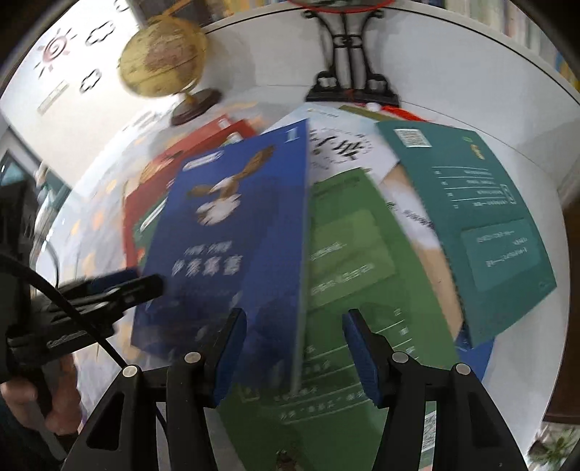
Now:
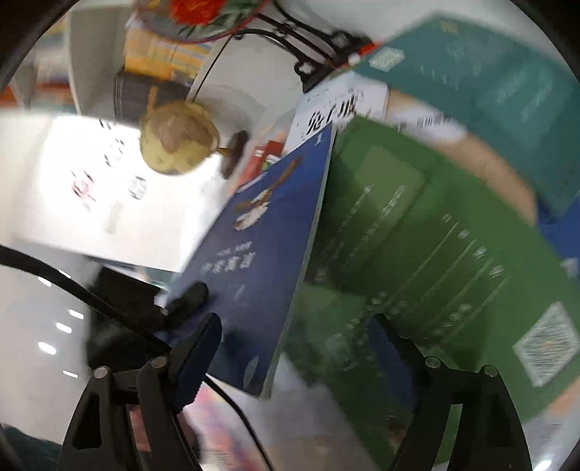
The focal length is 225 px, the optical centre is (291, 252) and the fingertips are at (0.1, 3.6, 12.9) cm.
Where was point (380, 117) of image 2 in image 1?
[376, 181]
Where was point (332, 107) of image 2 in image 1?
[332, 136]
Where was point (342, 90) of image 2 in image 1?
[351, 129]
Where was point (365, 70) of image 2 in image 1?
[386, 129]
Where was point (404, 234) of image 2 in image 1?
[352, 305]
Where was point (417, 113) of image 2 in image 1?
[409, 203]
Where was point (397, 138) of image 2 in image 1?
[385, 213]
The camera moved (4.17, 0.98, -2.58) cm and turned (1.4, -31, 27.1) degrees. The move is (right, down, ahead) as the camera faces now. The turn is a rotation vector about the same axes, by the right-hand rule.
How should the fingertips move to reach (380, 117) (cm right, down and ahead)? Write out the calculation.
Match in image 1: (376, 181)
Lens distortion: too large to triangulate
Estimated depth ~ 14.9 cm
Right of the camera ~ 7.3 cm
Down from the camera ~ -11.1 cm
From the fingertips = (right, down, depth) - fingertips = (7.3, -11.1, 14.9) - (0.1, 3.6, 12.9) = (7.2, -14.7, 2.0) cm
Between the fingers? no
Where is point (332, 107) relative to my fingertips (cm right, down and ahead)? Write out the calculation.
Match in image 1: (332, 136)
Lens distortion: too large to triangulate
Estimated depth ~ 20.9 cm
Right of the camera ~ 4.6 cm
Down from the camera ~ -16.2 cm
From the fingertips = (right, down, depth) - fingertips = (4.6, -16.2, 20.9) - (0.1, 3.6, 12.9) = (4.5, -19.8, 8.0) cm
Between the fingers? no
